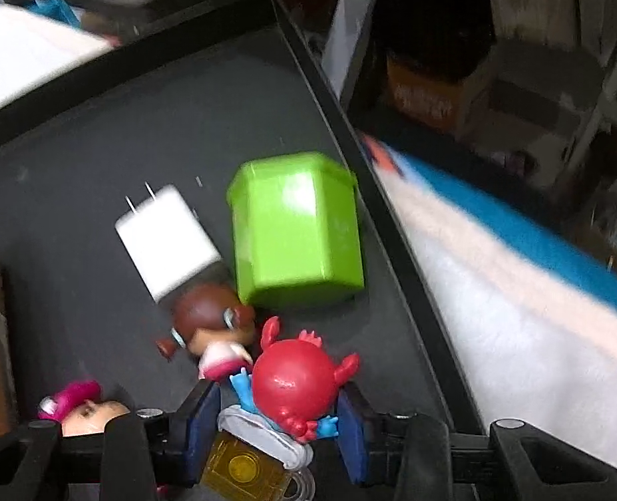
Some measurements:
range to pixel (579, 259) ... 9 inches
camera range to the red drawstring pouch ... not visible
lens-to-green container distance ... 7 inches
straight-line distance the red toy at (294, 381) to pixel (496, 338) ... 4 inches
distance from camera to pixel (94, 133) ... 11 inches
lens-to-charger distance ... 9 inches
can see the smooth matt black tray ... yes
